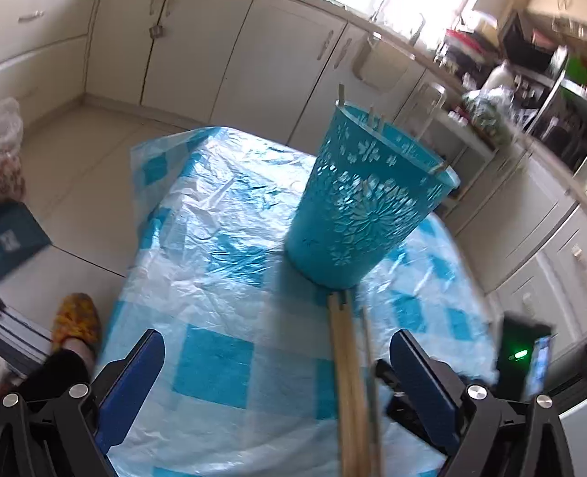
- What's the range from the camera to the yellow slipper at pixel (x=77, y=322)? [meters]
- 0.448 m
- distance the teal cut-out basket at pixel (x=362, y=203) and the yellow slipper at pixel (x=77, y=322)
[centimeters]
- 59.6 cm
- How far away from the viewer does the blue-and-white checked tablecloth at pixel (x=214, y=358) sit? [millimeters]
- 201 mm
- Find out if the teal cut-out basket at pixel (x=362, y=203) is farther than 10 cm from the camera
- yep
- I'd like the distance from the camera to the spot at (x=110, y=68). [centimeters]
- 95.5 cm
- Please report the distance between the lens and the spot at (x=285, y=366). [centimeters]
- 22.5 cm
